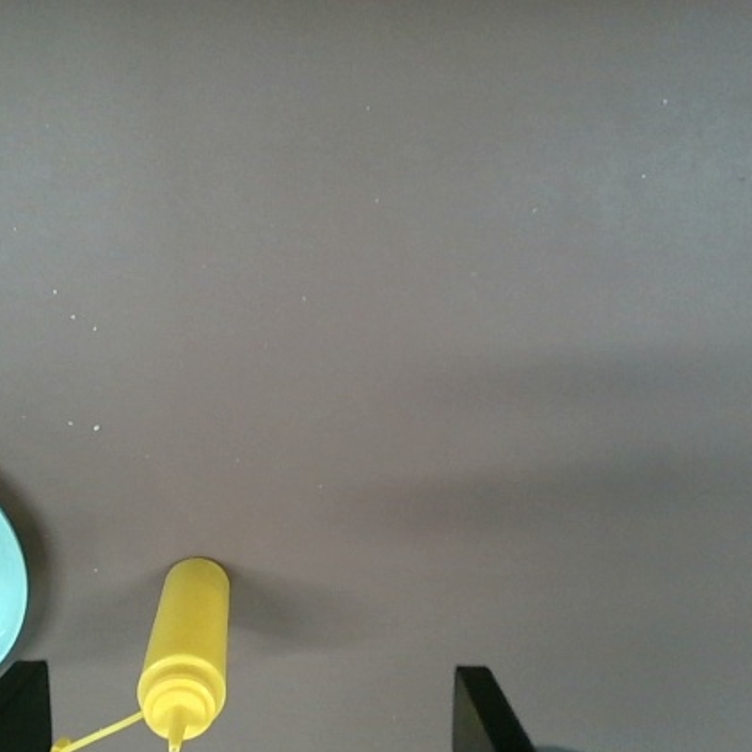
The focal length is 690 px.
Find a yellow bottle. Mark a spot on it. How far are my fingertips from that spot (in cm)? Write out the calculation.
Where the fingertips would meet: at (259, 680), depth: about 16.4 cm
Yellow bottle: at (184, 667), depth: about 36.3 cm
Forward = object depth - fingertip depth = 36.3 - 16.4 = 19.9 cm
Right of the fingertips: about -5.3 cm
Down from the fingertips: about 6.6 cm
Straight-line distance = sqrt(forward^2 + right^2 + down^2) = sqrt(19.9^2 + (-5.3)^2 + 6.6^2) = 21.6 cm
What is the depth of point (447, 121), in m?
0.432
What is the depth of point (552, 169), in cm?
43.9
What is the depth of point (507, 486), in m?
0.485
